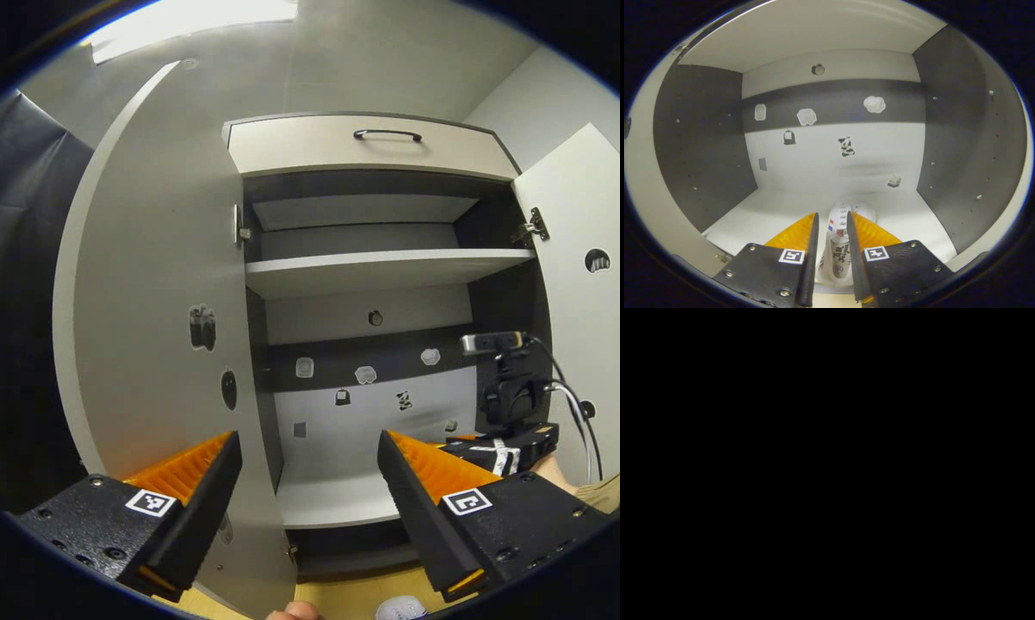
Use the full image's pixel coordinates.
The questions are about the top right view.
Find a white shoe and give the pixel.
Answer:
(840,239)

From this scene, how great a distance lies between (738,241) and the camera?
18.1 cm

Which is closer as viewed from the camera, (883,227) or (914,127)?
(883,227)

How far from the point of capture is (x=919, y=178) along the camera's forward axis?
32.0cm

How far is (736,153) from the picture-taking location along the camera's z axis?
341 millimetres

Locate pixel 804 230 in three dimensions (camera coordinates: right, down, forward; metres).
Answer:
(-0.022, 0.075, 0.103)

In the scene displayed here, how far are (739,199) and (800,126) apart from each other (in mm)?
308

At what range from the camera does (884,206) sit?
29.1 cm

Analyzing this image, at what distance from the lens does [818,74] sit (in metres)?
0.299

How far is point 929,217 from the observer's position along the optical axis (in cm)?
21.1

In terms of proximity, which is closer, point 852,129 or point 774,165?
point 852,129

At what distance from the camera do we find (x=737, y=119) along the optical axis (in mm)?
342

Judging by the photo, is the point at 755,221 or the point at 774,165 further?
the point at 774,165

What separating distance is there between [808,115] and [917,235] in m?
0.386

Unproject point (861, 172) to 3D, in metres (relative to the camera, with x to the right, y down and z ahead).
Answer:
(0.084, 0.056, 0.348)

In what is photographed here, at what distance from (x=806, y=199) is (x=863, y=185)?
0.530 ft

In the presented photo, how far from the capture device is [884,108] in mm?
295

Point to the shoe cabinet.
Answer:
[700,171]

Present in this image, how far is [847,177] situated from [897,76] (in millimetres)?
329
